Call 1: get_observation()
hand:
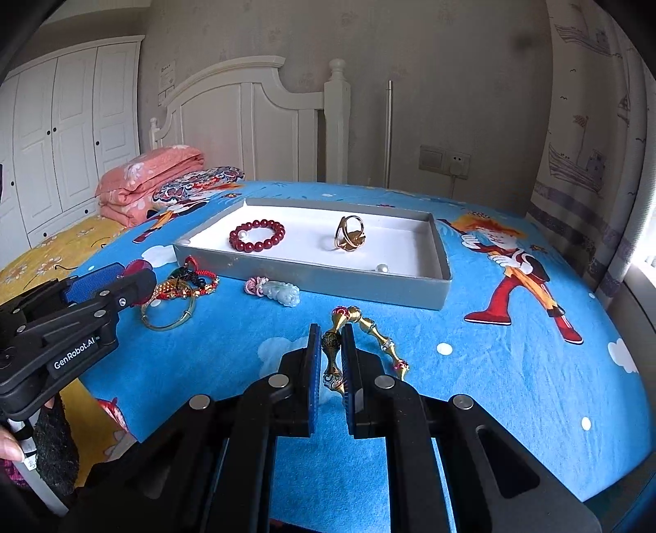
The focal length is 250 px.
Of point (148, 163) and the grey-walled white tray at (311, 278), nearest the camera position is the grey-walled white tray at (311, 278).
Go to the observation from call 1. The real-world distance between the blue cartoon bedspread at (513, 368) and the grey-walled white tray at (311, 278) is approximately 18.8 cm.
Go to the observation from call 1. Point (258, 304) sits 21.8 cm from the camera.
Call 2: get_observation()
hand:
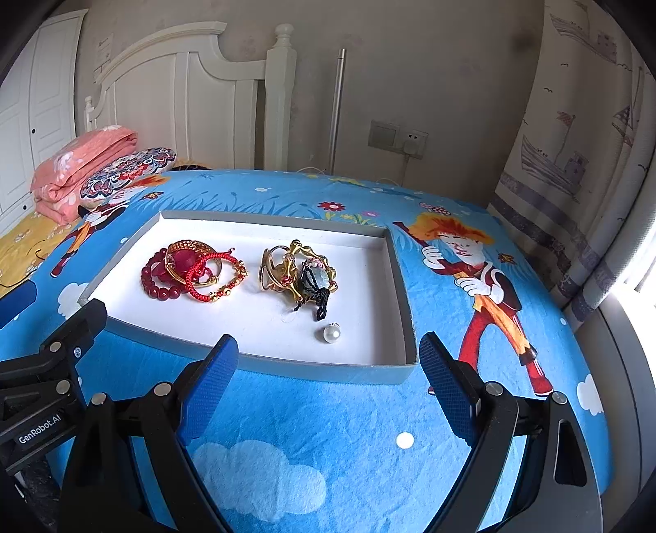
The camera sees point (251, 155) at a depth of 79.3 cm.
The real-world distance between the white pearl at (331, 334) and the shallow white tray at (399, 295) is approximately 6.9 cm.
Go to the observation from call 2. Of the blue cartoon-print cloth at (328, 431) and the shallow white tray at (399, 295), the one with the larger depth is the shallow white tray.
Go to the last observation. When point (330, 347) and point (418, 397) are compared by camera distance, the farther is point (330, 347).
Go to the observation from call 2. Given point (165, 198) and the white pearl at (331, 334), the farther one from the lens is point (165, 198).
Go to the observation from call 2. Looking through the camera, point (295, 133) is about 75.1 cm away.
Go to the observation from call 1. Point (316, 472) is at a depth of 10.1 cm.
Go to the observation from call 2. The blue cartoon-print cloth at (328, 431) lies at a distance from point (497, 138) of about 84.3 cm.
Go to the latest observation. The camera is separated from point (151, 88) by 67.5 cm.
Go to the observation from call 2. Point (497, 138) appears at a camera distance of 57.2 cm.
